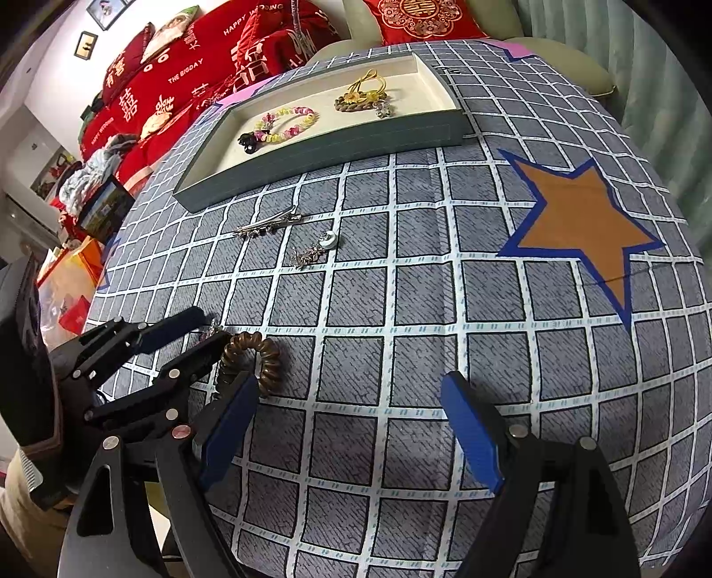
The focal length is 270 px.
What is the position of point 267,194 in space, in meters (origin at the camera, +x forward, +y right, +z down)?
(0.222, -0.072, -0.097)

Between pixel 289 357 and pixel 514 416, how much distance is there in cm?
12.7

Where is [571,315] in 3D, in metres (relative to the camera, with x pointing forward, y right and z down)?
(0.114, 0.123, 0.006)

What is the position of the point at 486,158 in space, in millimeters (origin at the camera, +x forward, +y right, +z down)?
(172, 107, -113)

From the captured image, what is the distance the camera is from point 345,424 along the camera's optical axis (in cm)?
13.1

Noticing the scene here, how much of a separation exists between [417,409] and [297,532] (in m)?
0.10

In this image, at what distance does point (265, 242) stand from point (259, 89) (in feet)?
1.59

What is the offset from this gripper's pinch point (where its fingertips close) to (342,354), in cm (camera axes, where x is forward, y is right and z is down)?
(1.8, -0.4, -0.9)

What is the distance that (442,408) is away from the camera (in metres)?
0.11

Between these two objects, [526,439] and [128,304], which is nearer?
[526,439]

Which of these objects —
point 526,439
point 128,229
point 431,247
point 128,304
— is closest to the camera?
point 526,439

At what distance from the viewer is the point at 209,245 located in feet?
0.74

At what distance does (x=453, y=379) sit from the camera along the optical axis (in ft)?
0.35

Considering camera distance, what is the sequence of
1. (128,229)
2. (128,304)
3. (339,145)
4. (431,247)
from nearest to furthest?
(431,247) < (339,145) < (128,304) < (128,229)

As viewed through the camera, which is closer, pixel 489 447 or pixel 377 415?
pixel 489 447

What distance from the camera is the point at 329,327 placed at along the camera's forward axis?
15.6 centimetres

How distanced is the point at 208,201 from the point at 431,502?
31.1 centimetres

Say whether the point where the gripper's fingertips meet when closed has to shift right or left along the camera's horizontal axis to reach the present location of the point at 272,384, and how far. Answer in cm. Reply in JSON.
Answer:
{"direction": "left", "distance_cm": 4.6}

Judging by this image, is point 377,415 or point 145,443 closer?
point 145,443

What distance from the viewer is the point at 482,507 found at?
0.09 metres

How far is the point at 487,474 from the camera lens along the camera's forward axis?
0.209ft

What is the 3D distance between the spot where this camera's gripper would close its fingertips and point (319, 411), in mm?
28

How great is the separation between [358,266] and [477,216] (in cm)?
8.4

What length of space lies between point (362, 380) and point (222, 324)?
11.0cm

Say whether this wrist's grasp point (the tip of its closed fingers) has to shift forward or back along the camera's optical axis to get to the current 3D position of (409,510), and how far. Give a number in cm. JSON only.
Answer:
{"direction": "back", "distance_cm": 2.5}

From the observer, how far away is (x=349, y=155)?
0.20m

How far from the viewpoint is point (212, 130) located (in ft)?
0.95
